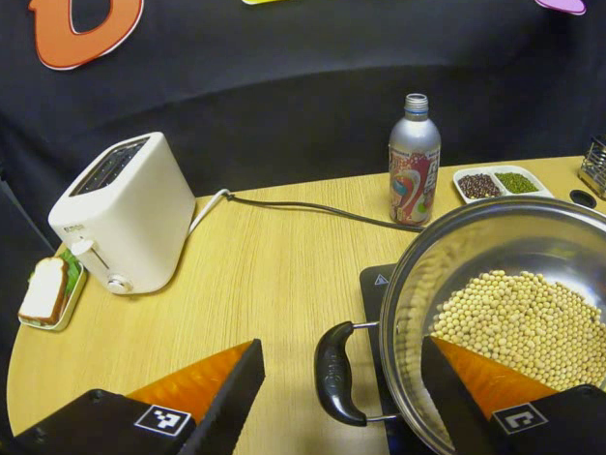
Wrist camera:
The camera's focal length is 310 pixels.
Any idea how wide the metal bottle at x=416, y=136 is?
It's about 5.7 centimetres across.
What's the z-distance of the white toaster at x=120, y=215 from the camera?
Its depth is about 27.4 centimetres.
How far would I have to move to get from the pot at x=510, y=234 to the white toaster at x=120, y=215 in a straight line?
Best guess: 39.4 centimetres.
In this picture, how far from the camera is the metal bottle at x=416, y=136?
Its depth is about 32.6 centimetres.
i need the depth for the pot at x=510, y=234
It's about 24.2 centimetres away.
